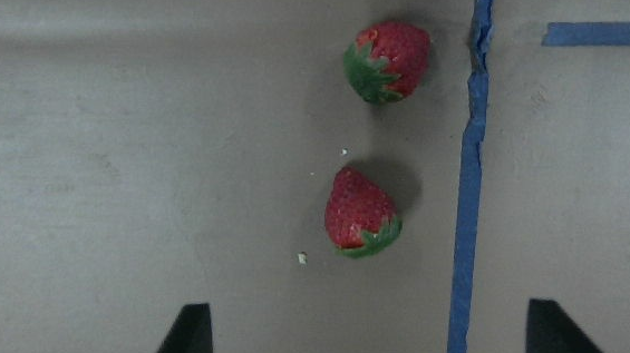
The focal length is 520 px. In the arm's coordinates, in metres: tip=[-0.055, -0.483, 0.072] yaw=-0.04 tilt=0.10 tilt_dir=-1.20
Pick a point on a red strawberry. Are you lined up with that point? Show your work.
Red strawberry: pixel (364, 226)
Where the gripper would land: (352, 245)
Gap right in the image ≈ 0.005 m
Gap up in the image ≈ 0.008 m
Image right, in the arm's axes = (cos(yaw), sin(yaw)) = (cos(-0.04), sin(-0.04)) = (0.999, -0.040)
Image up, in the arm's axes = (-sin(yaw), cos(yaw)) = (0.040, 0.999)
Move = gap right × image right + gap up × image up = 0.005 × (0.999, -0.040) + 0.008 × (0.040, 0.999) = (0.005, 0.008) m
Goal = tip + move = (-0.055, -0.483) + (0.005, 0.008) = (-0.050, -0.475) m
Length of the move = √(0.005² + 0.008²) = 0.009 m
Lined up (within 0.02 m)? 0.009 < 0.02, so yes
